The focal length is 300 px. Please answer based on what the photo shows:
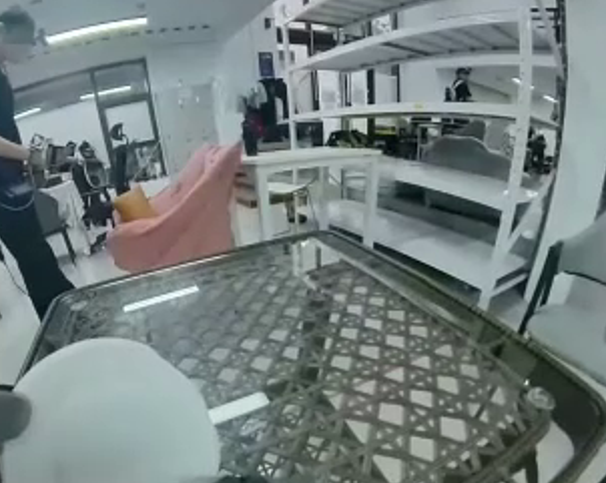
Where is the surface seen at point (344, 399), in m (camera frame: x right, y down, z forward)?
(0.047, 0.157, 0.279)

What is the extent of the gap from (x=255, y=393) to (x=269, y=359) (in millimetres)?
55

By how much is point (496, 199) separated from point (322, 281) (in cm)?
137.2

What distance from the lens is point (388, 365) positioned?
32.7 centimetres

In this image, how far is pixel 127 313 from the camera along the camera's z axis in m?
0.432

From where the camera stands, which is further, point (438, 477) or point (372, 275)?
point (372, 275)

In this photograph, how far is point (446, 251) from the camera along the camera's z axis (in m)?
1.961

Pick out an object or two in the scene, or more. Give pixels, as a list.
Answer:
- plate (103, 415)

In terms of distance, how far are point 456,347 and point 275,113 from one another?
19.806 ft

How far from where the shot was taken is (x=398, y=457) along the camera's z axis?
0.215 m

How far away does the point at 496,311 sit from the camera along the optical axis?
169.7 centimetres

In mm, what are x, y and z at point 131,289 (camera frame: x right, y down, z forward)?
(-322, 79, 508)

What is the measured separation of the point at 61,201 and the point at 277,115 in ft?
14.118

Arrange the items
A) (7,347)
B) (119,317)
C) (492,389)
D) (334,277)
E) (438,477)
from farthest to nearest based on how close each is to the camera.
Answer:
(7,347) > (334,277) > (119,317) > (492,389) > (438,477)

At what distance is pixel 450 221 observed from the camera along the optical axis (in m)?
2.366

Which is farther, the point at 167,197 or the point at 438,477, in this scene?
the point at 167,197

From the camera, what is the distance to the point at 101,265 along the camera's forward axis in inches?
97.19

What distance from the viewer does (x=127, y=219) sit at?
150.3cm
